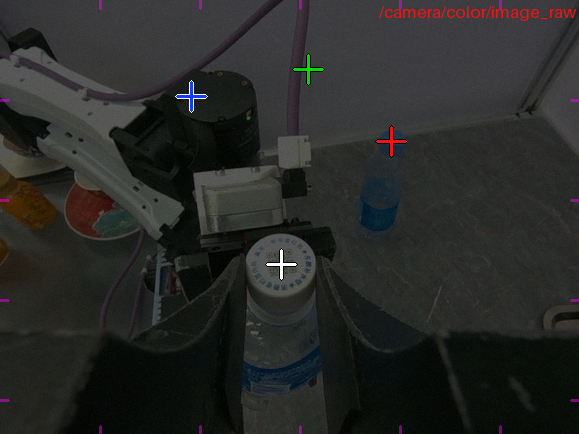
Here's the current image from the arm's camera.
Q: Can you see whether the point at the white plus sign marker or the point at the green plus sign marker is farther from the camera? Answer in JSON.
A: {"estimate": "point at the green plus sign marker"}
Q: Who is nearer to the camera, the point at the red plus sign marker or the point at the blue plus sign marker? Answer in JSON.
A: {"estimate": "point at the blue plus sign marker"}
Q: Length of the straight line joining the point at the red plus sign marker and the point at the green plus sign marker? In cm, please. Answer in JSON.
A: {"estimate_cm": 31.9}
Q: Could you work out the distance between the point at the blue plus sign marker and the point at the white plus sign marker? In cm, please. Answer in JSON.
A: {"estimate_cm": 16.6}
